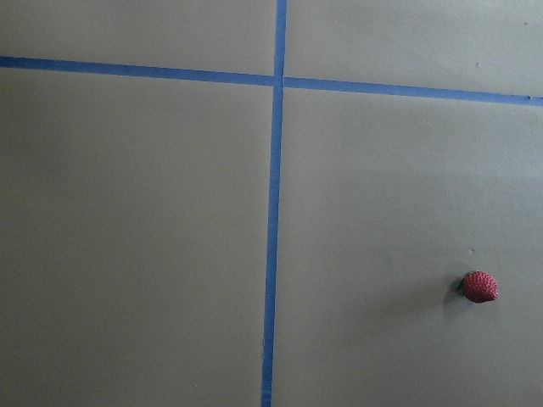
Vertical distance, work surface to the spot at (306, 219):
0.0 cm.
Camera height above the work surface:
37.7 cm.
